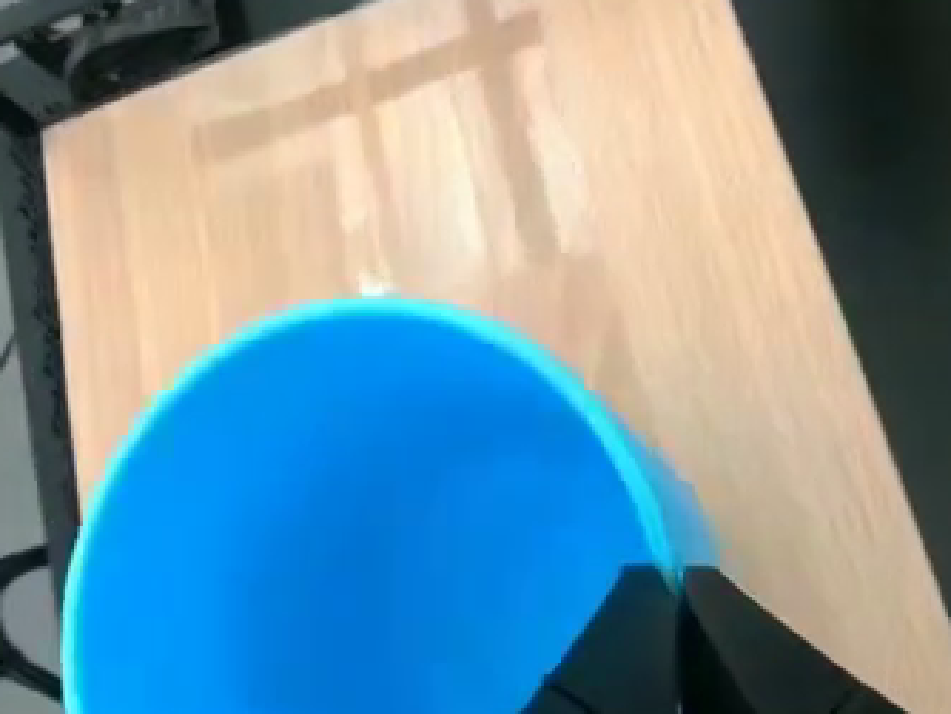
The off-center distance of the light-blue cup @ (357, 561) from the gripper centerline is five centimetres left.
For the fingertips to be even with the light-blue cup @ (357, 561), the arm must advance five centimetres.
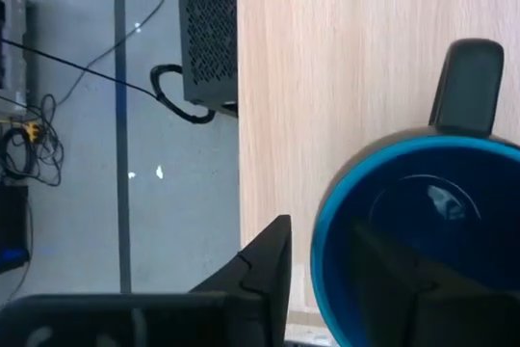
The off-center distance of the handle @ (469, 82) from the gripper centerline is five centimetres right.
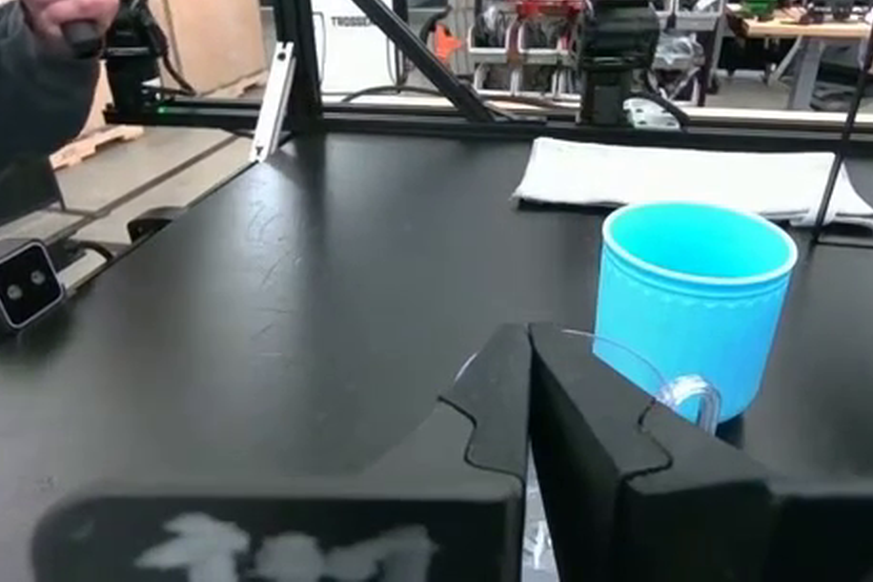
The off-center distance of the blue cup @ (694, 310) from the gripper centerline is nine centimetres right.
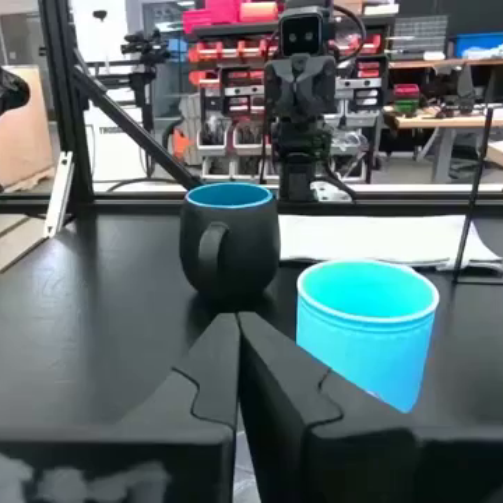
The off-center distance of the light-blue cup @ (368, 329) from the gripper centerline is nine centimetres right.
